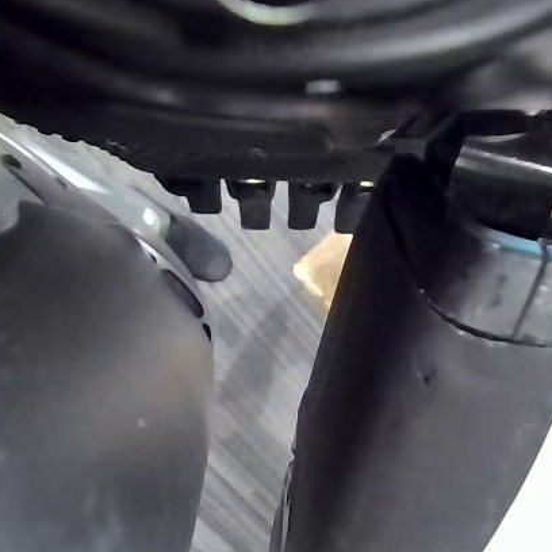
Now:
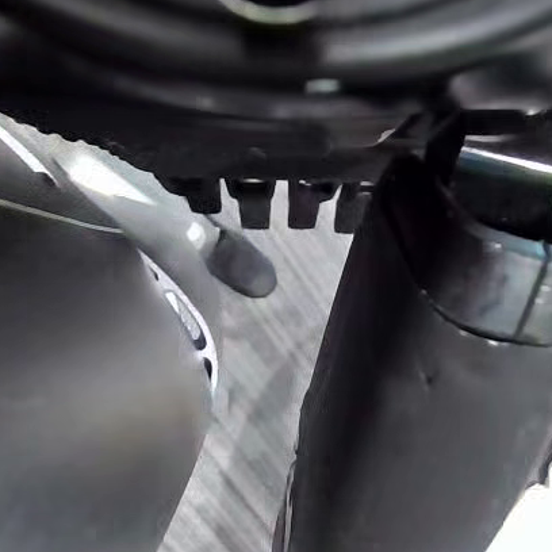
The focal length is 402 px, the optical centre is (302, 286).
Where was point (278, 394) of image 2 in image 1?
[244, 374]
